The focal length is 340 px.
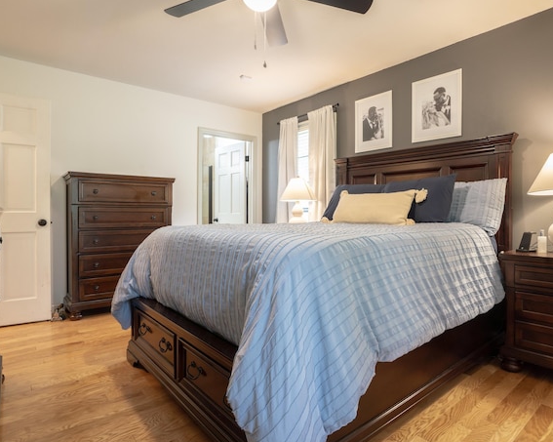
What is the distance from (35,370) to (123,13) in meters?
2.54

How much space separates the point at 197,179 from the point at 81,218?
1.53 meters

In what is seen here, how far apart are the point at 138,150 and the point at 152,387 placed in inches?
112

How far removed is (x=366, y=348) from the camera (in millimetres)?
1225

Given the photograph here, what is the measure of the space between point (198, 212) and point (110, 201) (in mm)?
1255

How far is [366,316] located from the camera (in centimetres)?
128

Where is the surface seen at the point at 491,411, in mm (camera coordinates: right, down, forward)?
(1061, 940, 1695)

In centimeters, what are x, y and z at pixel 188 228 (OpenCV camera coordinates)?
(-51, 4, 198)

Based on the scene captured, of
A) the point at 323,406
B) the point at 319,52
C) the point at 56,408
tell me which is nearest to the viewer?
the point at 323,406

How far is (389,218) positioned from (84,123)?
3.27 meters

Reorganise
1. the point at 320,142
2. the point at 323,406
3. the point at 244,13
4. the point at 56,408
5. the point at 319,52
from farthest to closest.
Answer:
the point at 320,142
the point at 319,52
the point at 244,13
the point at 56,408
the point at 323,406

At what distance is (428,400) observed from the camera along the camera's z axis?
1.78 m

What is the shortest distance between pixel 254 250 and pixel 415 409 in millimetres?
1201

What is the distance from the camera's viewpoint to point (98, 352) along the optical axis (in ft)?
8.03

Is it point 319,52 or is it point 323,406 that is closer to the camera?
point 323,406

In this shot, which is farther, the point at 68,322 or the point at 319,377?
the point at 68,322

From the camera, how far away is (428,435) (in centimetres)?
151

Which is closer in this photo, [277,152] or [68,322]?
[68,322]

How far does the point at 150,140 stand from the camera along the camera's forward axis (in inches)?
160

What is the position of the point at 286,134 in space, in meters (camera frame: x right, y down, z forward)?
(0.13, -1.16, 4.54)

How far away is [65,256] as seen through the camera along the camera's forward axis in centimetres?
355

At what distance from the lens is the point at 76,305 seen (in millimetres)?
3203

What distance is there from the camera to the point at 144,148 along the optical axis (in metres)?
4.03
